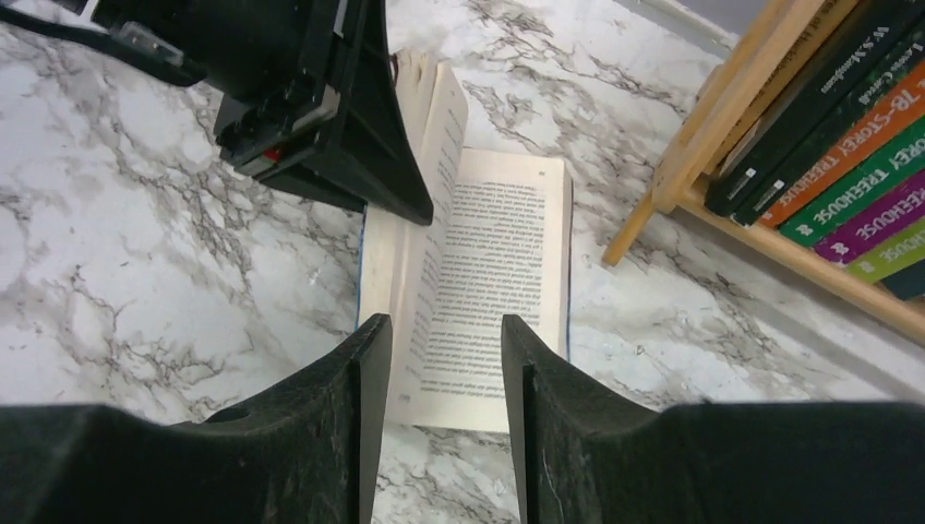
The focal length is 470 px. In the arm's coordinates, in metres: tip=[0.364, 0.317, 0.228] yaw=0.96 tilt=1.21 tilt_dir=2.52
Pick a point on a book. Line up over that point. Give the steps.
Book: pixel (897, 161)
Going straight down, the gripper lands at: (449, 381)
Offset right in the image ≈ 0.242 m
Offset up in the image ≈ 0.102 m
Image right, in the arm's axes = (cos(yaw), sin(yaw)) = (cos(0.96), sin(0.96)) = (0.574, 0.819)
Image up, in the arm's axes = (-sin(yaw), cos(yaw)) = (-0.819, 0.574)
Move = offset right × image right + offset up × image up = 0.242 × (0.574, 0.819) + 0.102 × (-0.819, 0.574) = (0.055, 0.257) m
Goal = tip + move = (0.364, 0.317) + (0.055, 0.257) = (0.419, 0.574) m
Length of the move = √(0.055² + 0.257²) = 0.263 m
Lined up before moving (within 0.02 m)? 0.263 ≥ 0.02, so no
